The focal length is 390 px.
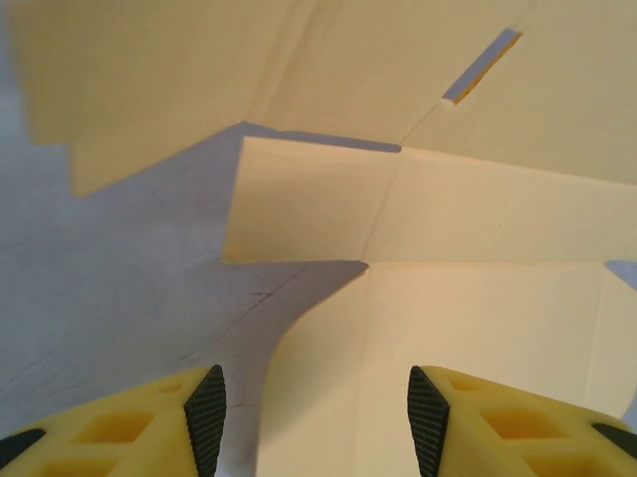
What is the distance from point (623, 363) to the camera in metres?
0.230

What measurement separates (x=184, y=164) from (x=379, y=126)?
0.075 metres

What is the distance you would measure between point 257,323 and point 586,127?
12.4cm

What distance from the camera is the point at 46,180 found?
0.120 metres

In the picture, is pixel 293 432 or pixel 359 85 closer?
pixel 359 85

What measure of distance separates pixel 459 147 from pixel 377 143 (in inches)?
1.07

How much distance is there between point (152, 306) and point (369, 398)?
0.085 meters

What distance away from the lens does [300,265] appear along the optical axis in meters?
0.154

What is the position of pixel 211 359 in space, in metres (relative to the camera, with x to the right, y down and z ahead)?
(-0.035, 0.041, 0.135)

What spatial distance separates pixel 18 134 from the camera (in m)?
0.118

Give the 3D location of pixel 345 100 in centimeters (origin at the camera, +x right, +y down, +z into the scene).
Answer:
(0.7, -3.1, 8.7)

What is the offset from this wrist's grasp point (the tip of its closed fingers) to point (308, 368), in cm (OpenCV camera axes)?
(-0.2, 0.9, 4.2)

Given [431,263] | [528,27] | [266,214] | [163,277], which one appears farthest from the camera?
[431,263]

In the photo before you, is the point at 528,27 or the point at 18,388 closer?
the point at 528,27

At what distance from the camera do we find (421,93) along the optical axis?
9.0 cm

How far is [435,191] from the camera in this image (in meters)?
0.124

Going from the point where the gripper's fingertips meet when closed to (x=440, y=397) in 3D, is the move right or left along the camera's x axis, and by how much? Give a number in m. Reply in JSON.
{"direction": "right", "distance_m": 0.023}

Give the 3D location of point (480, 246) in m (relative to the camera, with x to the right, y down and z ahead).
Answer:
(0.068, 0.003, 0.158)

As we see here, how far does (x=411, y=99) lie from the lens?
3.59 inches

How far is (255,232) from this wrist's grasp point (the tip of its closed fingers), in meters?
0.044

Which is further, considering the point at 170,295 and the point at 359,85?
the point at 170,295

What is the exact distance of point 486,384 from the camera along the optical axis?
3.03 inches

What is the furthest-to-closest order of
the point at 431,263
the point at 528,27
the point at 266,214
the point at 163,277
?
1. the point at 431,263
2. the point at 163,277
3. the point at 266,214
4. the point at 528,27

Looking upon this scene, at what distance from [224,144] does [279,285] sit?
0.057m

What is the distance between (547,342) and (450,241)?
98 mm

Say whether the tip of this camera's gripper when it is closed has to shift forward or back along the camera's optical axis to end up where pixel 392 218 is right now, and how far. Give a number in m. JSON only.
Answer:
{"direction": "forward", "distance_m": 0.033}

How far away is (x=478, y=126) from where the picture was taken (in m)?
0.106
